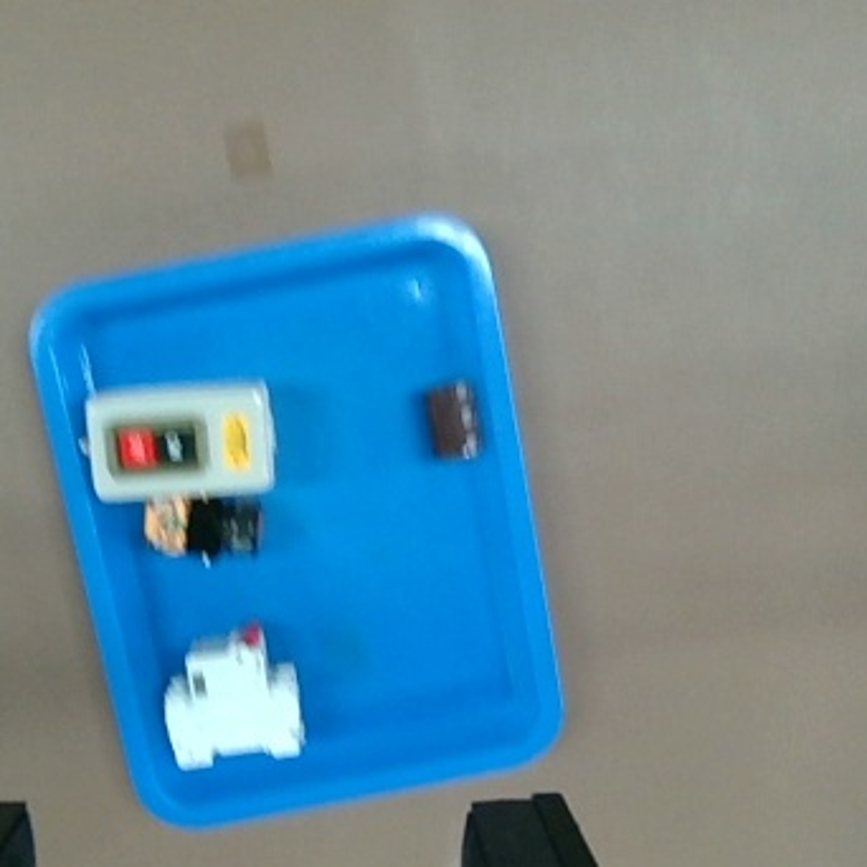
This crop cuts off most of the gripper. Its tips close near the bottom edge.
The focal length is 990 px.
Question: aligned with the blue tray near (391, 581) within 30 mm?
A: No
B: Yes
Answer: A: No

